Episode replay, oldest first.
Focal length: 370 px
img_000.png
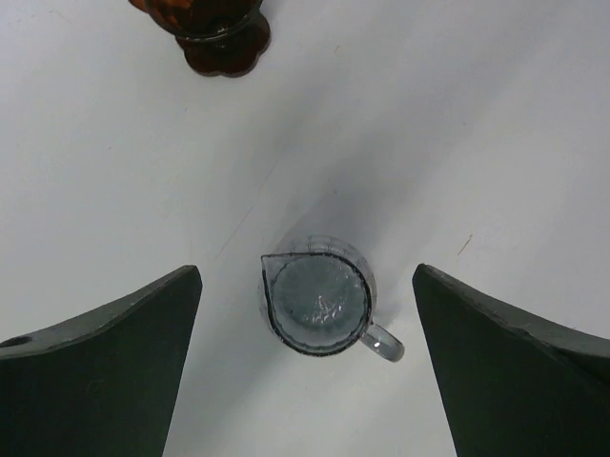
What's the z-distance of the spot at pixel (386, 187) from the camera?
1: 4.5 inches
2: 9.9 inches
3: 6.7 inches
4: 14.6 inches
4: 14.6 inches
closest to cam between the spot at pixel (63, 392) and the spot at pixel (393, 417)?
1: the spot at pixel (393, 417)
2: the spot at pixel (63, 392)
2: the spot at pixel (63, 392)
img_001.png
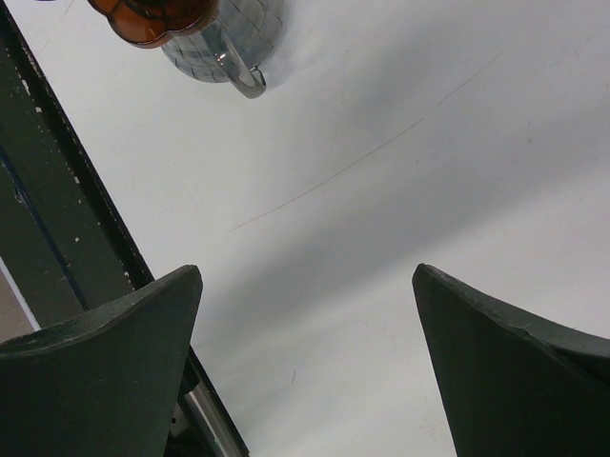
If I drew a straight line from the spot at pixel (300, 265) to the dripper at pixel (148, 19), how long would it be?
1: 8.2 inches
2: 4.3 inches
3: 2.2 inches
1: 8.2 inches
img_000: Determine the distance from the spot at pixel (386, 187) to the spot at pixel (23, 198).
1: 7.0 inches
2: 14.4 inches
2: 14.4 inches
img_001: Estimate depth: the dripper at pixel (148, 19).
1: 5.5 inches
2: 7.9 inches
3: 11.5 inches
2: 7.9 inches
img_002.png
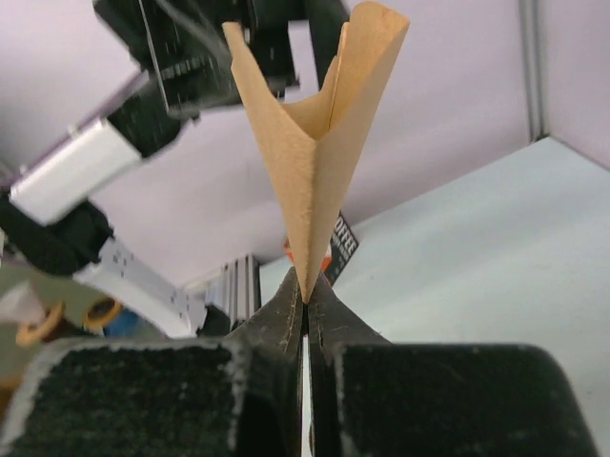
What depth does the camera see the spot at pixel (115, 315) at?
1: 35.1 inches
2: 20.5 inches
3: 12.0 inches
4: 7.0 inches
1: 35.1 inches
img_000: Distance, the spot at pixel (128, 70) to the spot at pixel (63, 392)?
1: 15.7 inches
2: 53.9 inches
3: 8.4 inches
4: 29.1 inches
1: 15.7 inches
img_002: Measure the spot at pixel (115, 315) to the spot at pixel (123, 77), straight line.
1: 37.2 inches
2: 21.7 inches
2: 21.7 inches
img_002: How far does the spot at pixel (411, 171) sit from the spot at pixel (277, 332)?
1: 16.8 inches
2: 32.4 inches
2: 32.4 inches
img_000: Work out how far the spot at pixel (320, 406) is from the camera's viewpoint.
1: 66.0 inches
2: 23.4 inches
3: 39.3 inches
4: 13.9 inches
4: 13.9 inches
